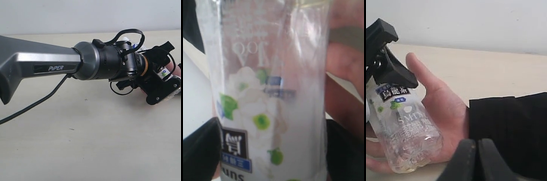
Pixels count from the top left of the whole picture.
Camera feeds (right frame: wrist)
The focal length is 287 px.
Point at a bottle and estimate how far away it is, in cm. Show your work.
Position in the image: (406, 126)
Endpoints: (376, 133), (425, 108)
Size in pixels = √((425 − 376)² + (133 − 108)²) = 55 px
Physical size ≈ 5.0 cm
Distance from the camera = focal length × physical size ÷ size in pixels = 287 × 5.0 ÷ 55 = 26.1 cm
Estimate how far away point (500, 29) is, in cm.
67.8
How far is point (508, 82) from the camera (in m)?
0.571
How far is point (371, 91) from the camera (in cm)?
27.7
